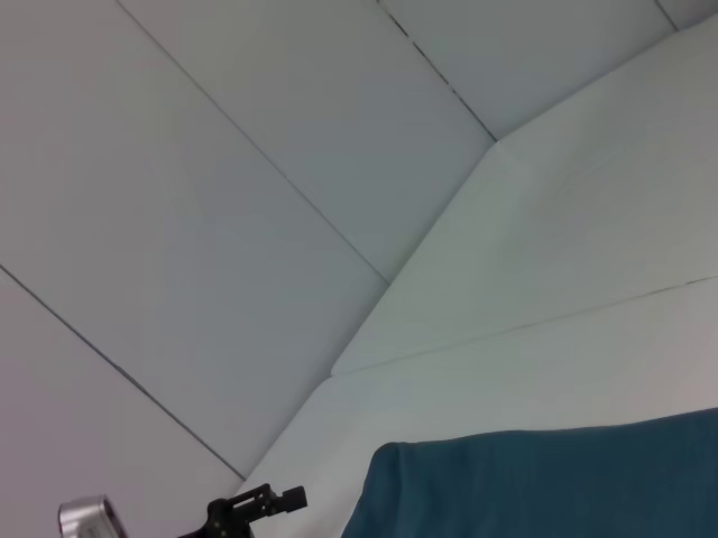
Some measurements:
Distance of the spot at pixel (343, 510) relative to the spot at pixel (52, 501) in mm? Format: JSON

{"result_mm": 387}

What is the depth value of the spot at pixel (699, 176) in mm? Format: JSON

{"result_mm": 614}

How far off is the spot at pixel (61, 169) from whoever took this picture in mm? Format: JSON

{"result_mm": 899}

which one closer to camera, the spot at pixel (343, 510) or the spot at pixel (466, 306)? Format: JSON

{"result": "spot at pixel (343, 510)"}

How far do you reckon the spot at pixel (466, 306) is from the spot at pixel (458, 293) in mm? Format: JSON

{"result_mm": 53}

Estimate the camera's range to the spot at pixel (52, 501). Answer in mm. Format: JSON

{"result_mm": 804}

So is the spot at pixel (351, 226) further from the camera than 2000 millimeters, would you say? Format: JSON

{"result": false}

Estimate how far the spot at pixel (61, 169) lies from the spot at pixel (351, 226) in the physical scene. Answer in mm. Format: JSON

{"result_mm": 433}

